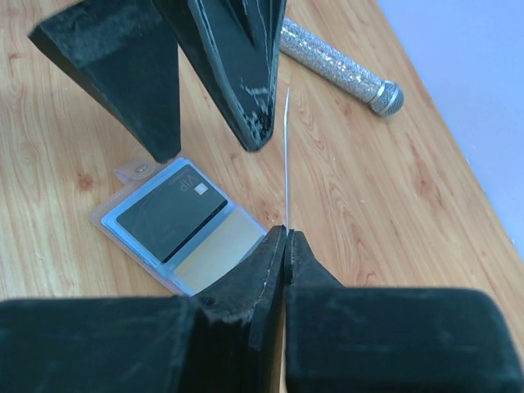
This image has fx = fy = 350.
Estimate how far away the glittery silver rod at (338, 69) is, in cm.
46.3
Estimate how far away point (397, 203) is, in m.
0.48
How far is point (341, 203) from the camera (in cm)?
42.9
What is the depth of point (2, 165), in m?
0.26
